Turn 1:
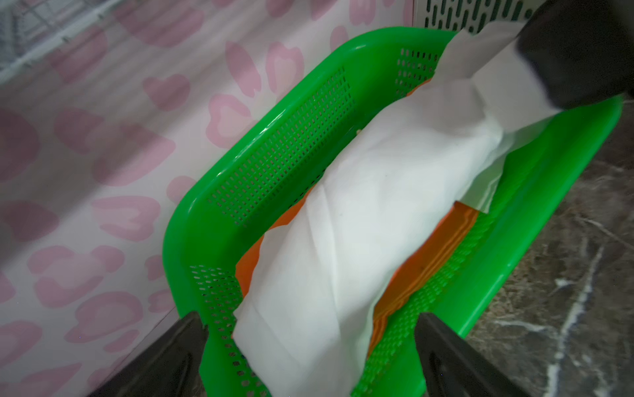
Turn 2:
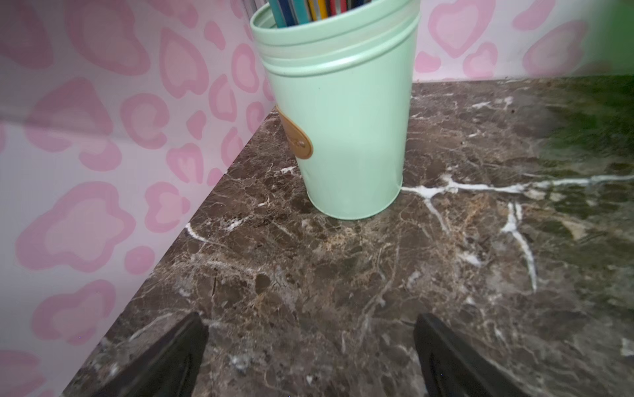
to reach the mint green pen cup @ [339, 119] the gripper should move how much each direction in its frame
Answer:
right 0.018 meters, up 0.065 meters, forward 0.085 meters
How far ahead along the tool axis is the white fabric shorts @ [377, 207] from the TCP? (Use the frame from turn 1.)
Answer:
approximately 0.067 meters
